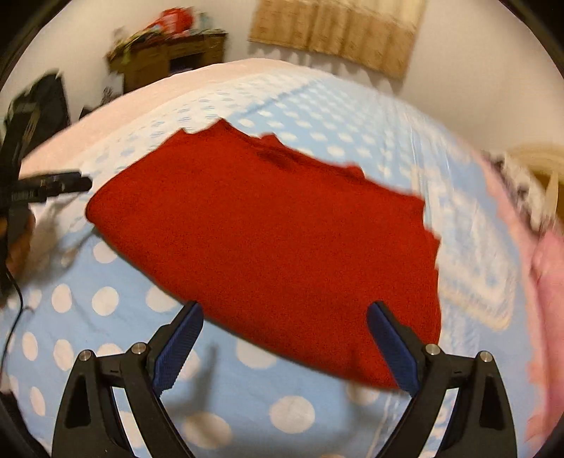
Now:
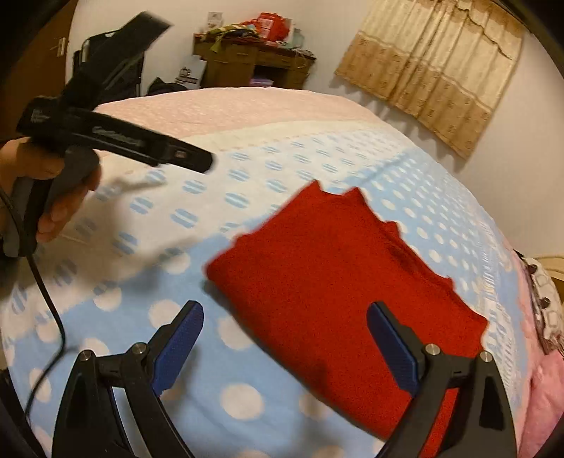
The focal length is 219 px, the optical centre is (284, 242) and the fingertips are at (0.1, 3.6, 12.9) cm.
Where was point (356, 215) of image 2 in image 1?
[221, 139]
